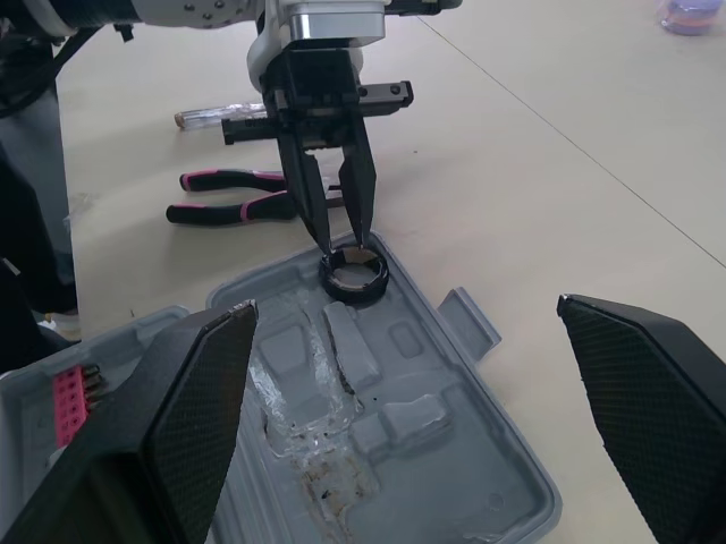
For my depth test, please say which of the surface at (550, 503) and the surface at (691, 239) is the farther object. I'd go with the surface at (691, 239).
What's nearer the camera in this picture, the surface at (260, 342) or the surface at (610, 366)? The surface at (610, 366) sits closer.
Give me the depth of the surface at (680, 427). Roughly 64 millimeters from the viewpoint.
